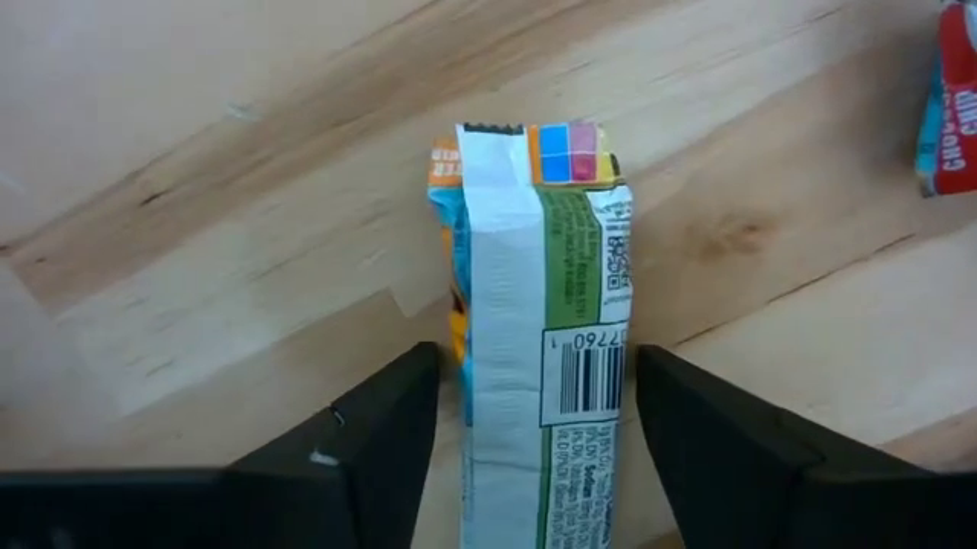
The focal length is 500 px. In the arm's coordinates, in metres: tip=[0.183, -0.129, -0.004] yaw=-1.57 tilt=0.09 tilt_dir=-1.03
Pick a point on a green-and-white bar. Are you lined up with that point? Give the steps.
Green-and-white bar: at (542, 307)
Going straight down, the gripper lands at: (538, 365)
Gap right in the picture ≈ -0.002 m
Gap up in the picture ≈ 0.020 m
Picture right, in the arm's axes = (cos(yaw), sin(yaw)) = (cos(-1.57), sin(-1.57)) = (0.001, -1.000)
Picture up, in the arm's axes = (-sin(yaw), cos(yaw)) = (1.000, 0.001)
Move = gap right * picture right + gap up * picture up = -0.002 * (0.001, -1.000) + 0.020 * (1.000, 0.001) = (0.020, 0.002) m
New position = tip + move = (0.183, -0.129) + (0.020, 0.002) = (0.203, -0.127) m
Distance to move = sqrt(0.020^2 + 0.002^2) = 0.02010 m
Lined up (within 0.02 m)? 0.02010 >= 0.02, so no
